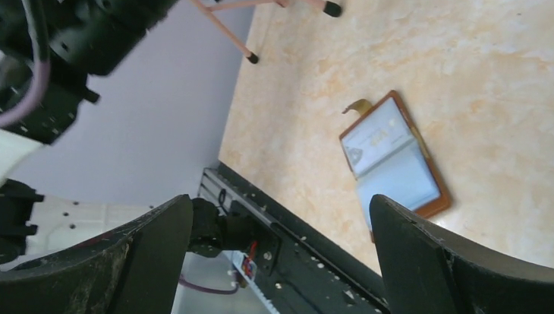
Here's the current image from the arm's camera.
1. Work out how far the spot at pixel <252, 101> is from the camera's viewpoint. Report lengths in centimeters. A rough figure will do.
71 cm.
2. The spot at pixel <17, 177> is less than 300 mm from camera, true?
No.
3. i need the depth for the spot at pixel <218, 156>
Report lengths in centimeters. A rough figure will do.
89 cm.
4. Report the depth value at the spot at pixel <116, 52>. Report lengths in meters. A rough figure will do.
0.26 m.
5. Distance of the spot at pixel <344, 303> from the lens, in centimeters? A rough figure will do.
41 cm.
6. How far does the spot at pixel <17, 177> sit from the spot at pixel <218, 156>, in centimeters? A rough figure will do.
43 cm.
